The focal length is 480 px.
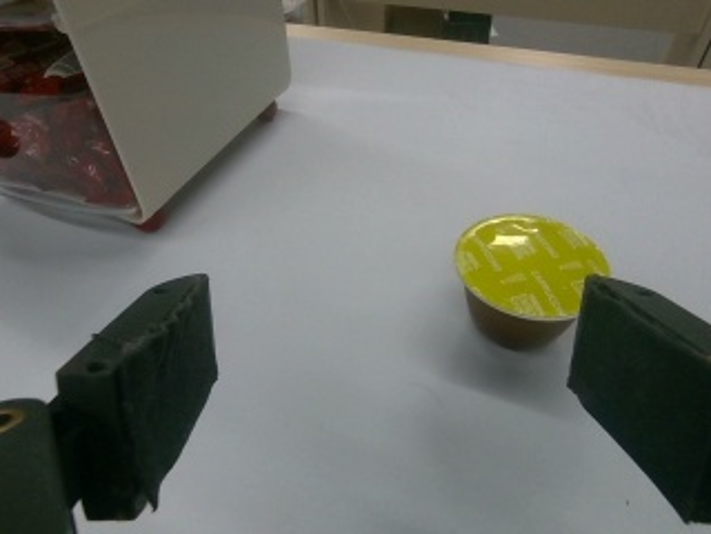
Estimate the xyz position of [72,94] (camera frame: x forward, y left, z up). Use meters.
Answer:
(0.182, 0.108, 0.066)

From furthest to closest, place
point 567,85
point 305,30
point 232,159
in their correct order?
point 305,30 > point 567,85 > point 232,159

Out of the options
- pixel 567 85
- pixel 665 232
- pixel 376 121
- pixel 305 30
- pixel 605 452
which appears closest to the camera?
pixel 605 452

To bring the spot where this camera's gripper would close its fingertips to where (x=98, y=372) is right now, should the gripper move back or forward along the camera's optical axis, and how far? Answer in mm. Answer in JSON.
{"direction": "back", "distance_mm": 50}

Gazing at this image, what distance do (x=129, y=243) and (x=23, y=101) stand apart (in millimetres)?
78

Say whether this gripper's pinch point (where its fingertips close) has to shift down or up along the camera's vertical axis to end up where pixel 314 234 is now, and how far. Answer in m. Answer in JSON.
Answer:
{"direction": "up", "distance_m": 0.022}

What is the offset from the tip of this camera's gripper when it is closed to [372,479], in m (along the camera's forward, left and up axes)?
(0.043, 0.002, -0.062)

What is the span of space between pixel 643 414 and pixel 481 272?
0.096 meters

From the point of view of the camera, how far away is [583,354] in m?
0.090

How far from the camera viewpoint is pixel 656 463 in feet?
0.242

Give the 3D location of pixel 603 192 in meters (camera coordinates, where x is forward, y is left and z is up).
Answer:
(0.260, -0.133, 0.040)

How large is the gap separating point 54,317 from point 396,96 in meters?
0.255

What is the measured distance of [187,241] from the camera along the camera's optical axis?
9.41 inches

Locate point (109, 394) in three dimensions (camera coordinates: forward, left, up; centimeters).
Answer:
(6.2, 3.2, -1.7)

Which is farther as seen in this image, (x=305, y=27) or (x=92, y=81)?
(x=305, y=27)

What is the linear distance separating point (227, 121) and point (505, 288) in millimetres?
179

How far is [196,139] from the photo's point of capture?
0.798 feet

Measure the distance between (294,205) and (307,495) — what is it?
149 mm

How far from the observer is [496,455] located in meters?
0.160

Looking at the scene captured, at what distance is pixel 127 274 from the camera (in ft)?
0.736

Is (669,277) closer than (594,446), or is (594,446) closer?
(594,446)

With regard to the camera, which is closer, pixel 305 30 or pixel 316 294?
pixel 316 294

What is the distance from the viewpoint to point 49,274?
0.226 metres

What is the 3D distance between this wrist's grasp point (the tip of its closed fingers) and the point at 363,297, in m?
0.099

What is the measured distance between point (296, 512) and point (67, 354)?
0.115 metres

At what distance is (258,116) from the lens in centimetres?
32.4

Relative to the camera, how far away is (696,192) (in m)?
0.258
